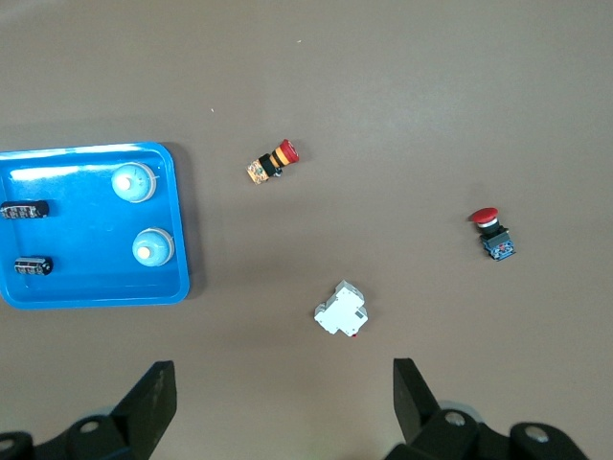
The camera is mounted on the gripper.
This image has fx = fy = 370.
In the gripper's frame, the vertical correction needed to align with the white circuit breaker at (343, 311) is 11.7 centimetres down.
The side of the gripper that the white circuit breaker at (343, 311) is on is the right.
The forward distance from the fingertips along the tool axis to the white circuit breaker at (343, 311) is 41.5 centimetres.
